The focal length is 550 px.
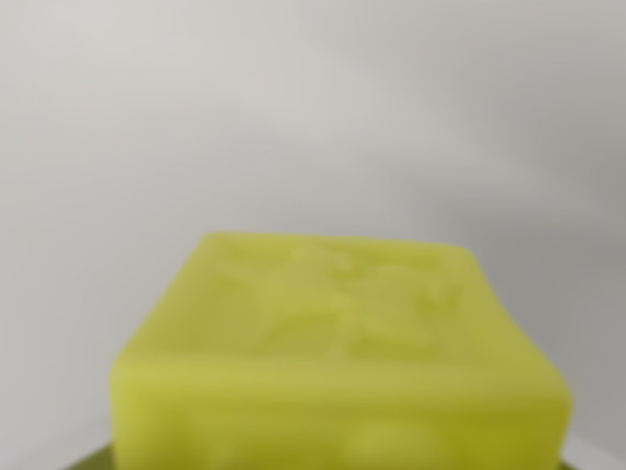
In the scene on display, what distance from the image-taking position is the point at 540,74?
217 millimetres

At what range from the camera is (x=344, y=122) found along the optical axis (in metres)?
0.226

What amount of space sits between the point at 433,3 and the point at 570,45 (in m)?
0.056

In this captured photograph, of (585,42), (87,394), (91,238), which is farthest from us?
(87,394)

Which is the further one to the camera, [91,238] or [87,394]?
[87,394]

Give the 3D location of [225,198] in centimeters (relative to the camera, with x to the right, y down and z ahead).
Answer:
(-3.7, -1.6, 23.8)

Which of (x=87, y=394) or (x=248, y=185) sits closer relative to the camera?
(x=248, y=185)

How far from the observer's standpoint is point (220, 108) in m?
0.228

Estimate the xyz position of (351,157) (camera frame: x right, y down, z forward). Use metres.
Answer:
(0.016, -0.032, 0.230)

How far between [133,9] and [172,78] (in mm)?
28

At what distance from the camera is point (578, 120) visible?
221 mm

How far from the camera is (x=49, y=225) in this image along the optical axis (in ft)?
0.804

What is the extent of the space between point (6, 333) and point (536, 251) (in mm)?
242

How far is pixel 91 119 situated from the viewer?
0.759 ft

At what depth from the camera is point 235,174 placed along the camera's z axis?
0.770 ft

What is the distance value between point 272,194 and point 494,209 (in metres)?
0.095

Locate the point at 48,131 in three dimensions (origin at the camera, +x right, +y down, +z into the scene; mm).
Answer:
(-109, -42, 234)

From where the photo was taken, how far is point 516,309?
24.5cm

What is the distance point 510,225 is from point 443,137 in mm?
49

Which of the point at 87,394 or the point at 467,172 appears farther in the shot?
the point at 87,394

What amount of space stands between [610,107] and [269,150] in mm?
139

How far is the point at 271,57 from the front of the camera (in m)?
0.221

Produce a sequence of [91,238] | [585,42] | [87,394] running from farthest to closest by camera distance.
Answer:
[87,394]
[91,238]
[585,42]
